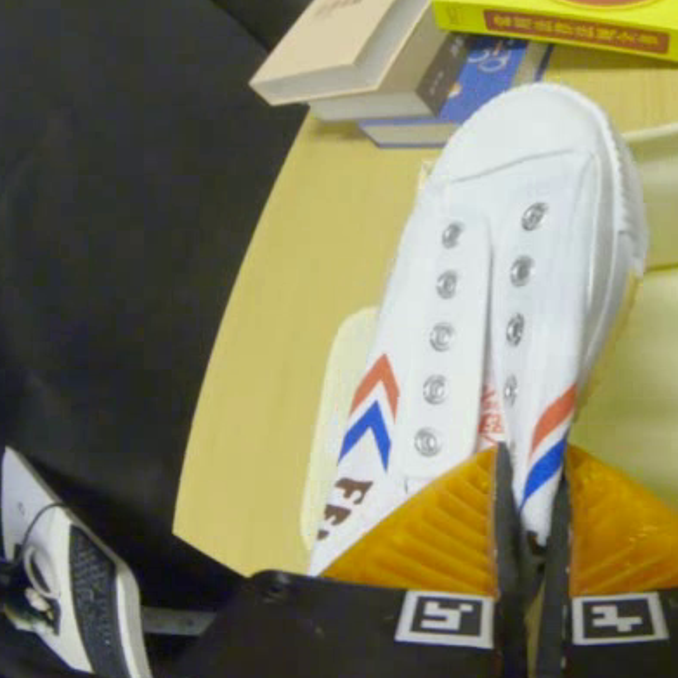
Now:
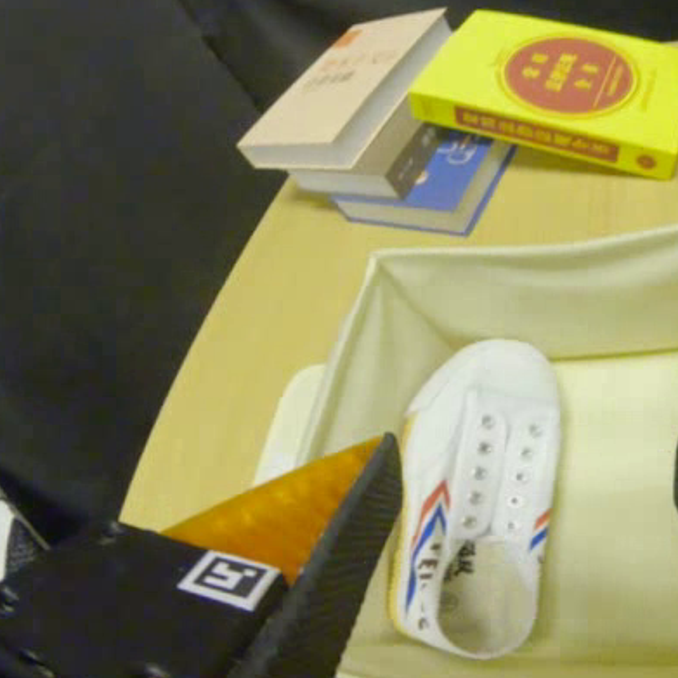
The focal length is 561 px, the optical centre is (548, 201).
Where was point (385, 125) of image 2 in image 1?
[408, 41]
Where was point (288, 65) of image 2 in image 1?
[294, 2]
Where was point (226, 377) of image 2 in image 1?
[268, 333]
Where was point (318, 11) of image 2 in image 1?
out of view
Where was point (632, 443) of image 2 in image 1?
out of view
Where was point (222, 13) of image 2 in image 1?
out of view
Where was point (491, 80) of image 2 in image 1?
out of view
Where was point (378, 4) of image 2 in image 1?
out of view
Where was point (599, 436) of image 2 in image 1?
out of view
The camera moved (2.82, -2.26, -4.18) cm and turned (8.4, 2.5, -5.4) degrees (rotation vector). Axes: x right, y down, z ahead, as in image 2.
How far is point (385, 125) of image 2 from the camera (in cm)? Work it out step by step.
Match in image 1: (408, 41)
Lens distortion: too large to triangulate
Depth: about 53.2 cm
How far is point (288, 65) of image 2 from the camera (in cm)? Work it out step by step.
Match in image 1: (294, 2)
Lens distortion: too large to triangulate
Depth: about 87.8 cm
